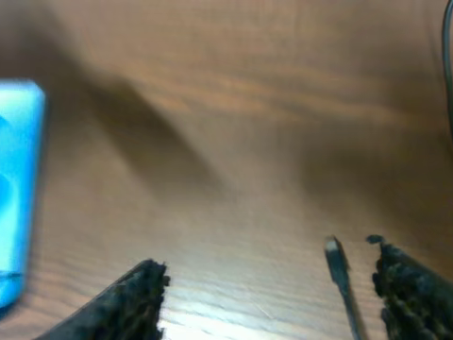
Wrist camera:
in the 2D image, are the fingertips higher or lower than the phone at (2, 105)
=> The fingertips are lower in the 2D image.
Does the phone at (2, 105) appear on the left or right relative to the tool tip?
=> Left, as far as I can tell.
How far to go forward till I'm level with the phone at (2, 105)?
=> 8.1 inches.
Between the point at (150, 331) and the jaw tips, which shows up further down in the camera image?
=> In the camera image, the point at (150, 331) appears further down.
